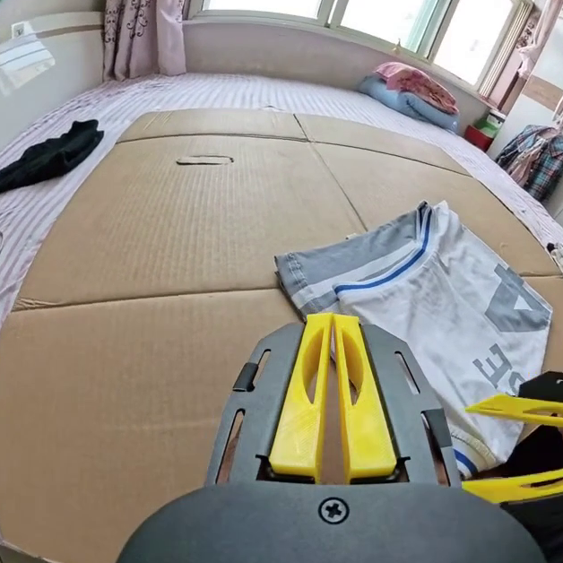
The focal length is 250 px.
Given the spot at (144, 295) and the spot at (454, 207), return the one closer to the camera.
spot at (144, 295)
Roughly how far is the spot at (437, 234) from the spot at (367, 120) in the actual scene in centimeters? Round it. Leave out the unit.
131
Camera-to-spot at (457, 148) range in centimeters? Round it. Leave out the unit.
164
